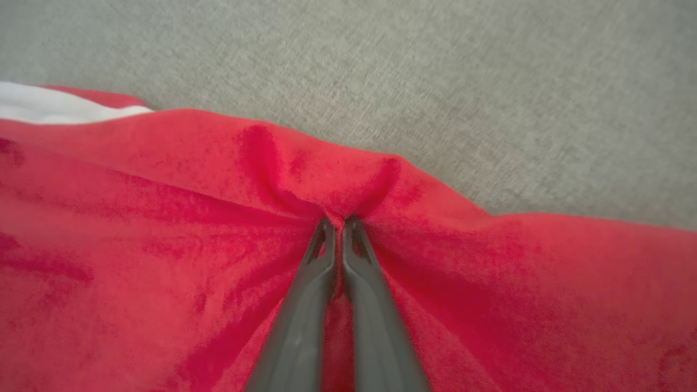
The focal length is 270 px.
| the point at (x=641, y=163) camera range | 0.081 m. |
